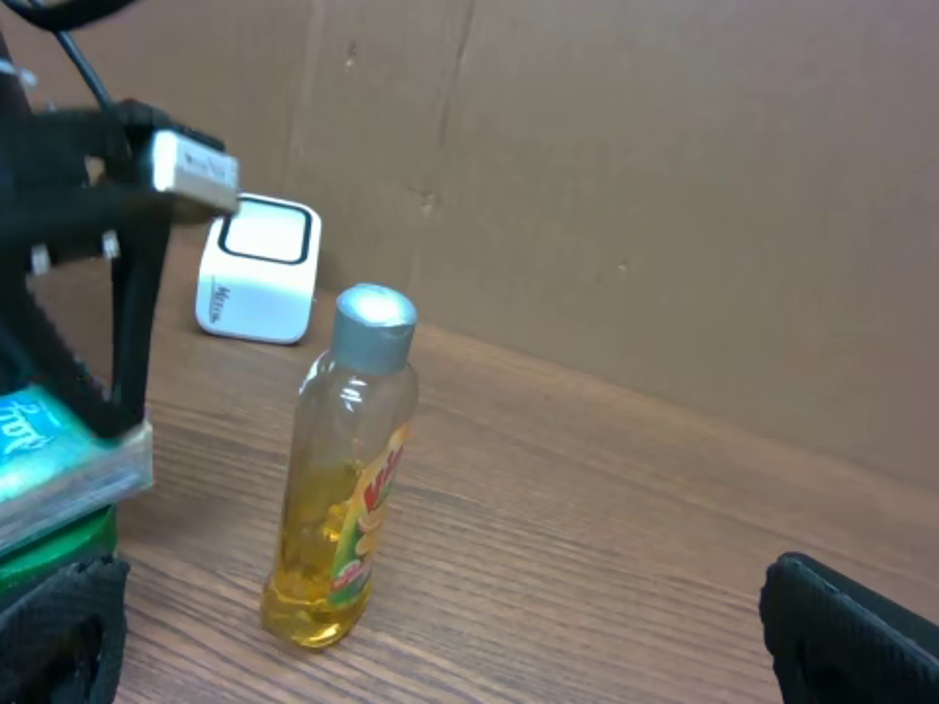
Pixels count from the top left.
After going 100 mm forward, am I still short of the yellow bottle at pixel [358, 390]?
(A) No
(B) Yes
B
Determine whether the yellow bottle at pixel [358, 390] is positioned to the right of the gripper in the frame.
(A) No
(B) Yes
A
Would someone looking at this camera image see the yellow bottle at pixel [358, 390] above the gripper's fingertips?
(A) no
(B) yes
B
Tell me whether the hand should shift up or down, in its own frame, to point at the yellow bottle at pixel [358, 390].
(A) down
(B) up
A
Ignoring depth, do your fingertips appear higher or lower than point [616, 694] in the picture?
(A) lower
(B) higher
B
